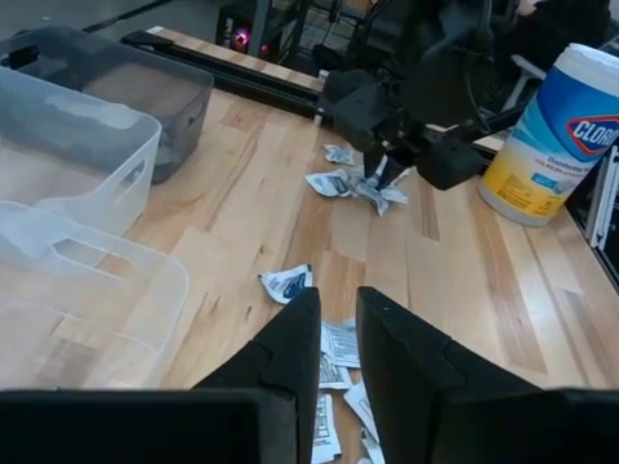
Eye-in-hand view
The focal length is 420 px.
Using depth, how far is the spot at pixel 34,49 from the spot at pixel 201,35 in m? Just the number.
Answer: 3.214
Calculate the distance from the spot at pixel 289,366 to the spot at pixel 258,295. (Unit: m) Just the number.
Answer: 0.293
Compute the norm of the vector from the spot at pixel 150,312 to the spot at pixel 252,205. (Unit: m) Just the number.
Answer: 0.171
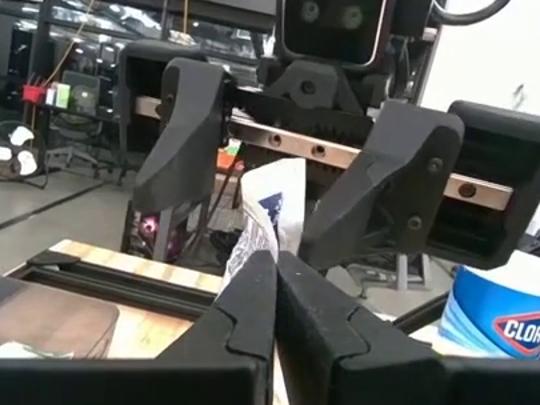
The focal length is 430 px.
Using depth, how far is the spot at pixel 195,196 from the spot at pixel 38,47 in m? Just the number.
Answer: 5.109
Calculate the distance from the spot at pixel 208,189 to the spot at pixel 175,129. (Unit: m) Just the number.
Answer: 0.045
Compute the norm of the vector from the spot at pixel 327,292 to the spot at pixel 192,104. (Unit: m) Just the number.
Answer: 0.118
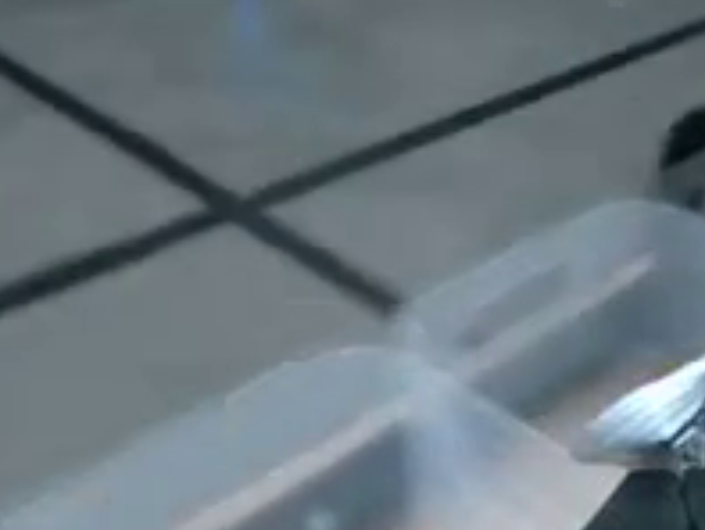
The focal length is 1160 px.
Using depth, how far is the spot at pixel 441,87 from the spot at pixel 474,84 in m? Just the number.
Answer: 0.076
Calculate the distance from the spot at pixel 556,69 to the spot at pixel 574,105. (Unit: m) Just the number.
Answer: 0.206
Compute the norm of the vector from the spot at pixel 69,381 to the spot at pixel 481,474. (Unit: m) Just the number.
Answer: 1.508
